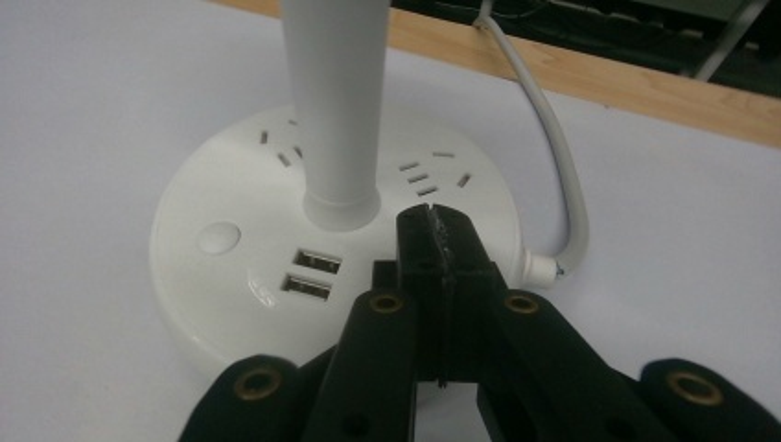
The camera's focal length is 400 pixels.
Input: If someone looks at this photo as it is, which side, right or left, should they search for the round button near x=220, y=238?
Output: left
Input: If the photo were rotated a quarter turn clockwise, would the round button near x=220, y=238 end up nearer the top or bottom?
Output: top
